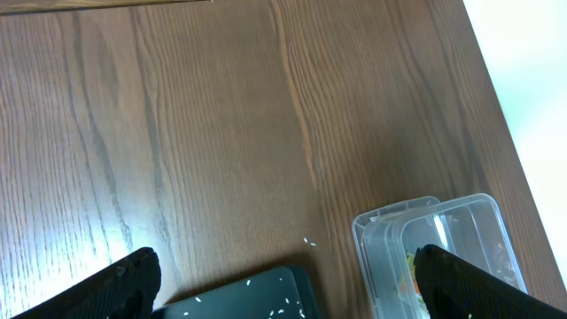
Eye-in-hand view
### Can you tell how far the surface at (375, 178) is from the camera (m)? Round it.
Looks like 0.41 m.

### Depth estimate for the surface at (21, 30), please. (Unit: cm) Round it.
The camera is 36 cm from the surface at (21, 30).

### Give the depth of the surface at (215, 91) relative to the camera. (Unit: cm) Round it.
I'd say 39 cm.

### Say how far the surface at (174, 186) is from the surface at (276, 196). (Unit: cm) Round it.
Best guess: 13 cm.

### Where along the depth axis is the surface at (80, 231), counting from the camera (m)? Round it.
Around 0.33 m.

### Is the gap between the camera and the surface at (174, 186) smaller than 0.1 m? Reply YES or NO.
NO

